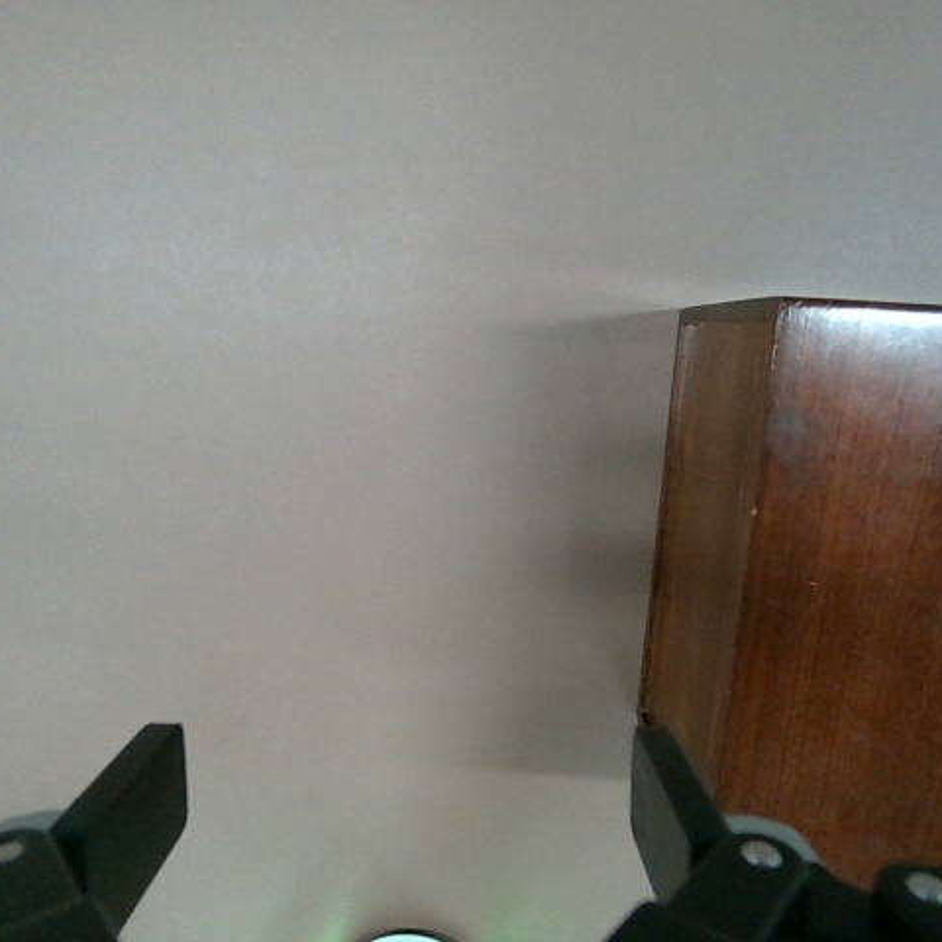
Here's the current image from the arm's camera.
(1) Distance the end effector must still advance to come level with the wooden box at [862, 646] in cm? Roughly is fine.
Solution: Approximately 25 centimeters
(2) Tell me if the wooden box is further right than the fingers. Reply YES or NO.
Solution: YES
